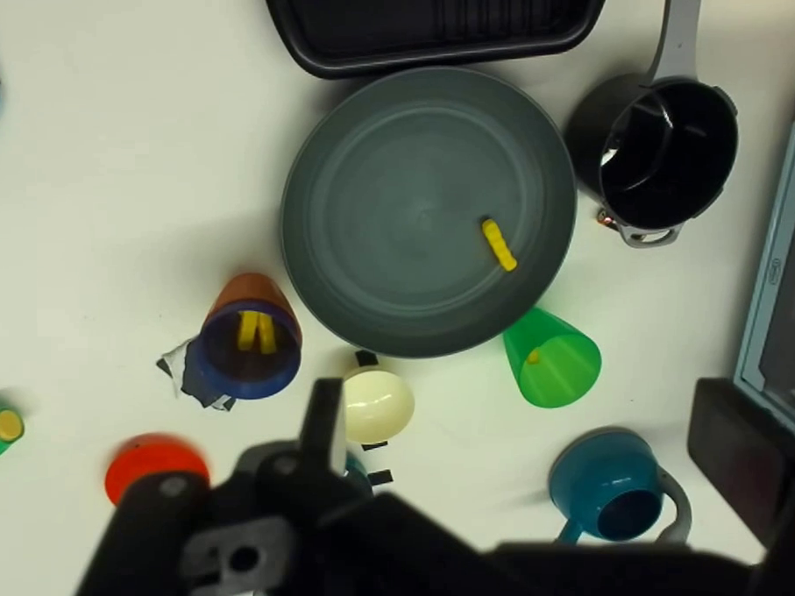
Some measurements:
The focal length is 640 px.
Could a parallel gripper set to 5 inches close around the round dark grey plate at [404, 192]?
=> no
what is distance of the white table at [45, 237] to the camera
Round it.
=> 51 centimeters
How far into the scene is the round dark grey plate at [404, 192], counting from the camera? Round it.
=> 54 centimeters
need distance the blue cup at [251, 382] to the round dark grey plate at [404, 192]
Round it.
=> 20 centimeters
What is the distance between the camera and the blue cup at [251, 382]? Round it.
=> 49 centimeters
